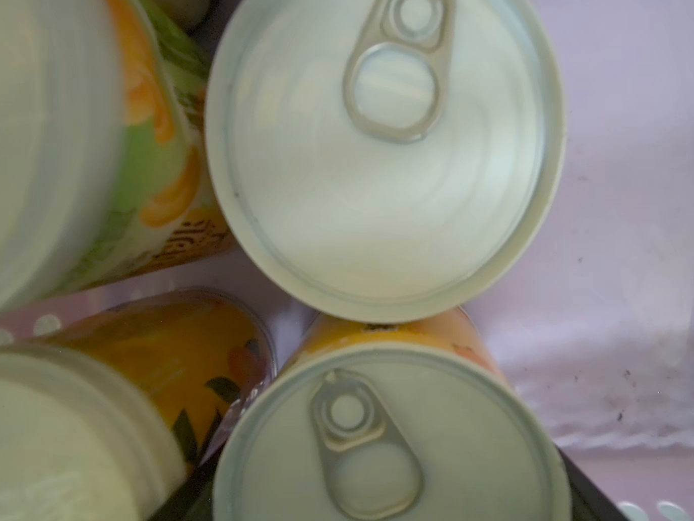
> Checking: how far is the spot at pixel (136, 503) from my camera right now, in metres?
0.072 m
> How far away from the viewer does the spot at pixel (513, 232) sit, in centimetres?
7.0 cm
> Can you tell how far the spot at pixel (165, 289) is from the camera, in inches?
5.7 in
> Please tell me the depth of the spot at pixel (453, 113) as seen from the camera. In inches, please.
2.7 in
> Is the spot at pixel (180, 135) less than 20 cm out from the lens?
yes
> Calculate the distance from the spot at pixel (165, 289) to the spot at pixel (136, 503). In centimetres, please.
8.7 cm
